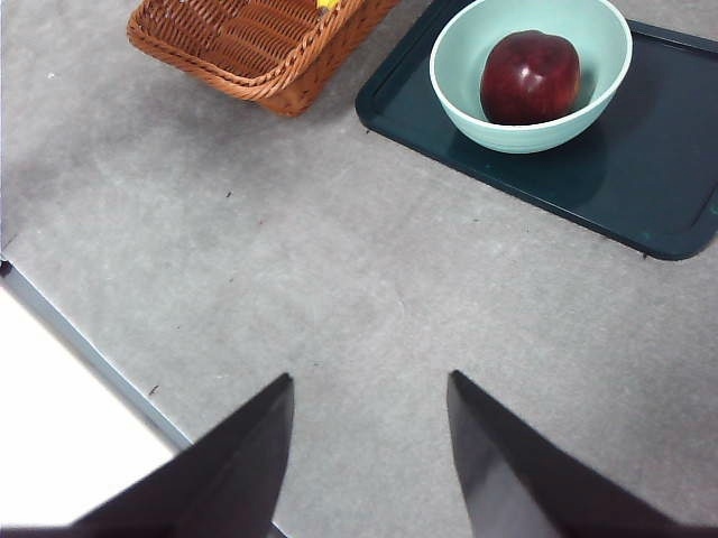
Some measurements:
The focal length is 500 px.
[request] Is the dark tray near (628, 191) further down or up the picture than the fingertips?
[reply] The dark tray near (628, 191) is further up in the picture.
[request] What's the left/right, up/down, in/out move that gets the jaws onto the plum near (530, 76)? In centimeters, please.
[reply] The plum near (530, 76) is 9.8 cm right, 6.9 cm up and 22.5 cm forward.
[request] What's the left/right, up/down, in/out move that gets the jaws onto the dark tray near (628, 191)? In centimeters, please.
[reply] The dark tray near (628, 191) is 16.3 cm right, 0.1 cm up and 21.1 cm forward.
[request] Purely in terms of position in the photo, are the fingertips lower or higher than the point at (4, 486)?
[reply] The fingertips are higher in the photo.
